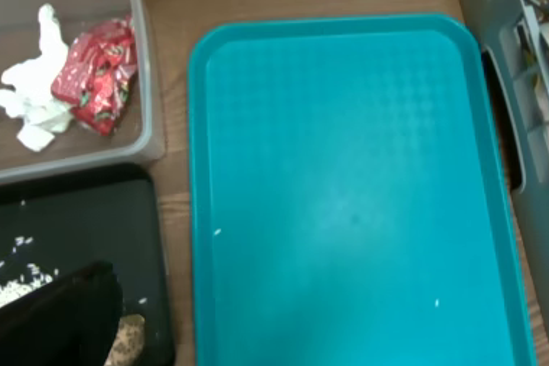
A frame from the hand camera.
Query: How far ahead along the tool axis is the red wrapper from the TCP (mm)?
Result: 303mm
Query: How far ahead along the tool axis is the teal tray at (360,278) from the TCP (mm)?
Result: 262mm
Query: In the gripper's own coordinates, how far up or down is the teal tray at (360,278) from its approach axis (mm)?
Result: 258mm down
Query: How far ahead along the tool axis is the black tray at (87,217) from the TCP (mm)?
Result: 275mm
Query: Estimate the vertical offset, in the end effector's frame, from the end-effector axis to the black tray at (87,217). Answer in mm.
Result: 198mm down
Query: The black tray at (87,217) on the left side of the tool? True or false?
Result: true
